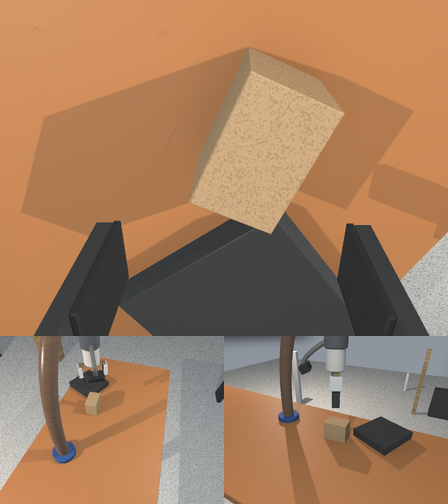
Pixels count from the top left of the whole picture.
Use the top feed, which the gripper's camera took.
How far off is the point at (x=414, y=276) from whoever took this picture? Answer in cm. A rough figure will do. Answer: 141 cm
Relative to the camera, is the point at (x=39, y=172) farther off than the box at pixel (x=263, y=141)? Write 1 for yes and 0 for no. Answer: 1
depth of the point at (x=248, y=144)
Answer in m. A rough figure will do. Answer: 0.20 m
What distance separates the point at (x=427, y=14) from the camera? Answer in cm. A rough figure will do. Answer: 23 cm
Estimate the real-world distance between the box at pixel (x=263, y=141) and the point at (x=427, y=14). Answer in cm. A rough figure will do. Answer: 14 cm
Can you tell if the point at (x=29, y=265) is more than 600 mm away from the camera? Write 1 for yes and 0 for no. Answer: 0
